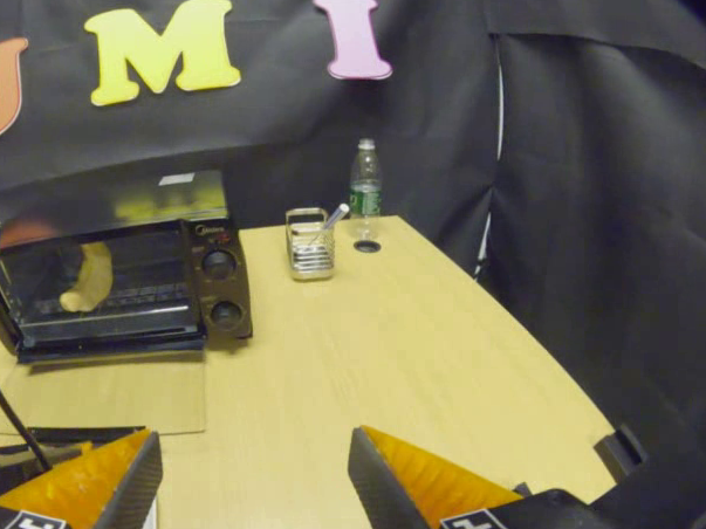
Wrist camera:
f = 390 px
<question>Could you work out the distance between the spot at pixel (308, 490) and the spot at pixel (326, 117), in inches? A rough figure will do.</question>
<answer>I get 34 inches.</answer>
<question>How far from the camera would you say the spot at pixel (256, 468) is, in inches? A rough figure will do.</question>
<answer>I'd say 12 inches.</answer>
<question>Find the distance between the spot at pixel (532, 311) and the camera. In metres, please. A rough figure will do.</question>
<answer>1.00 metres.</answer>
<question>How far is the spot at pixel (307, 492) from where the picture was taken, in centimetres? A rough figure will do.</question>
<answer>Depth: 28 centimetres.</answer>
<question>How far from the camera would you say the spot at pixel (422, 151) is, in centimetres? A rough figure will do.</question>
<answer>That's 98 centimetres.</answer>
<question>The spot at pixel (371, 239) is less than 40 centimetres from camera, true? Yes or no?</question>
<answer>No.</answer>
